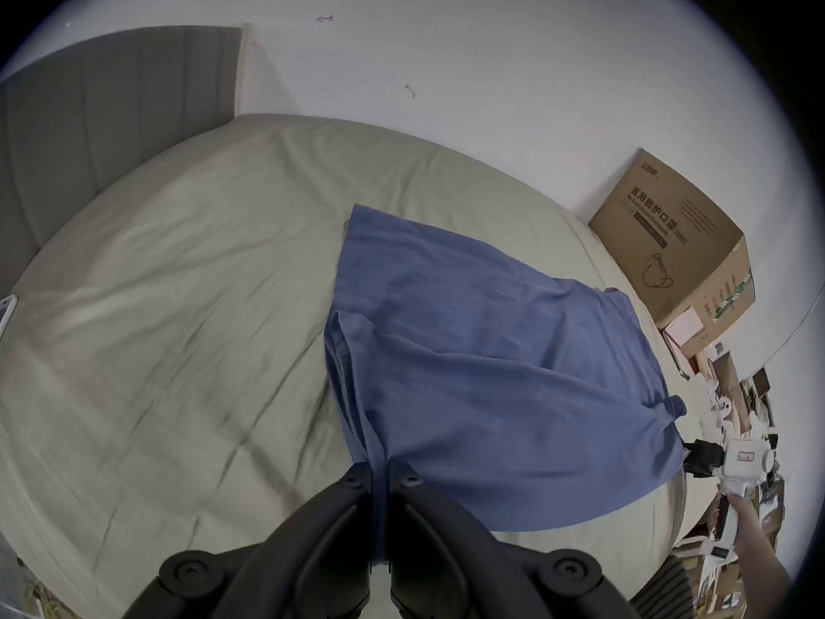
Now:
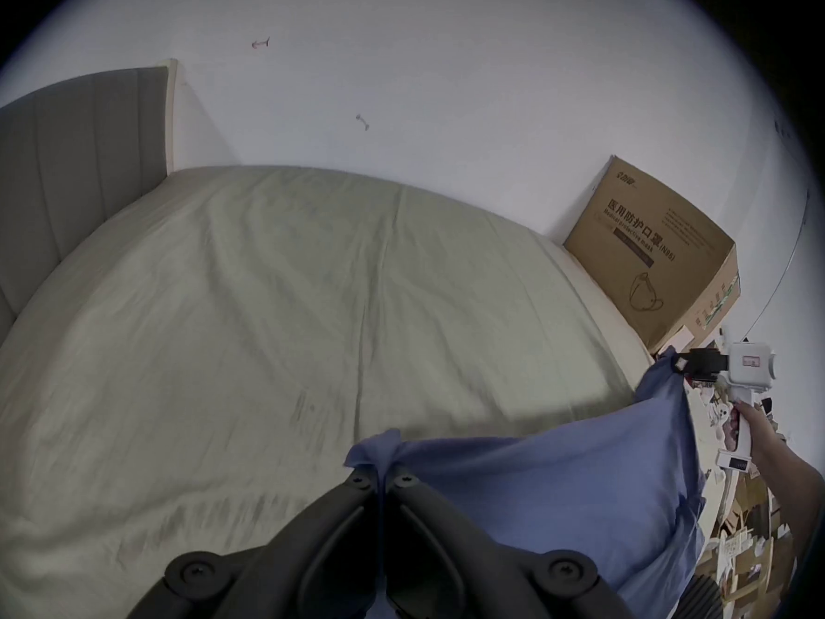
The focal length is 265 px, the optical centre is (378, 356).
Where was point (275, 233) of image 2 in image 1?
[334, 155]
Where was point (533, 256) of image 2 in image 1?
[550, 216]
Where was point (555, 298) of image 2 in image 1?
[562, 243]
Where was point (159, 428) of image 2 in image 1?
[241, 227]
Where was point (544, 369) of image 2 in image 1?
[536, 269]
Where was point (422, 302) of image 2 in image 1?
[441, 206]
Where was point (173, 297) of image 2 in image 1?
[257, 175]
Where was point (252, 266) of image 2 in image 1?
[317, 167]
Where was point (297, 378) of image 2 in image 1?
[345, 216]
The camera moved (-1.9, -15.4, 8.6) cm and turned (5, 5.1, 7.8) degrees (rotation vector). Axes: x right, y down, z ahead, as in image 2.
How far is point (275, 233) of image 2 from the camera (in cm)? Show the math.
Match in image 1: (334, 155)
Lens distortion: too large to triangulate
Depth ≈ 35.2 cm
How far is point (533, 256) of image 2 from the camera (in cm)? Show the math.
Match in image 1: (550, 216)
Lens distortion: too large to triangulate
Depth ≈ 60.7 cm
